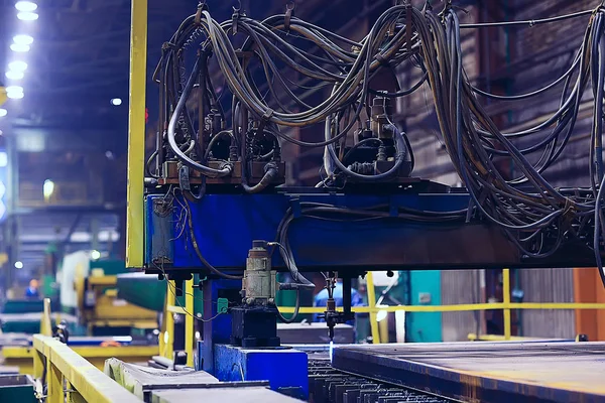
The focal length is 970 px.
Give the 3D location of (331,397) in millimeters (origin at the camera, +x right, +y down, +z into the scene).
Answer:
(123, 842, 4148)

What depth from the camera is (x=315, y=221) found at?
4.19 m

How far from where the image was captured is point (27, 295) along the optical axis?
1143 inches

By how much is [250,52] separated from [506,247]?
1.47m

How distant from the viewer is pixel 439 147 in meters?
13.5

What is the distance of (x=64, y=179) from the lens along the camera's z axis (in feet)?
109

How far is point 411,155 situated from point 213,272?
114 cm

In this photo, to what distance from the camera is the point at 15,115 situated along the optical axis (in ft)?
99.1

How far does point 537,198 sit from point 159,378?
73.4 inches

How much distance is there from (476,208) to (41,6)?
48.7 ft

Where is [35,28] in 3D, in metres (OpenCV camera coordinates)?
(-5.17, -3.35, 18.75)

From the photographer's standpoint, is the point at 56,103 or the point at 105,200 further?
the point at 105,200

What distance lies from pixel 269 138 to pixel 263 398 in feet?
6.44

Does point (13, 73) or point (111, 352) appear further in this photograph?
point (13, 73)

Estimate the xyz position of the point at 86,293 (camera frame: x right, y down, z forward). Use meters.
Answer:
(-3.44, 1.47, 15.38)

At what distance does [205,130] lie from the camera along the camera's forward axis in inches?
173

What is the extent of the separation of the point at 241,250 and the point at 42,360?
305cm

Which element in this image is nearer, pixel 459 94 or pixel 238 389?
pixel 238 389

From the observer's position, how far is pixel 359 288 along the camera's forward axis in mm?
15242

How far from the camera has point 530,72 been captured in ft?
38.5

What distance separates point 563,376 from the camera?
3275mm

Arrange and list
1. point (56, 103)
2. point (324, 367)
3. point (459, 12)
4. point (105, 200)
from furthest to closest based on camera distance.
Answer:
point (105, 200)
point (56, 103)
point (459, 12)
point (324, 367)

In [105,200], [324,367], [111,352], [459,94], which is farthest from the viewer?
[105,200]
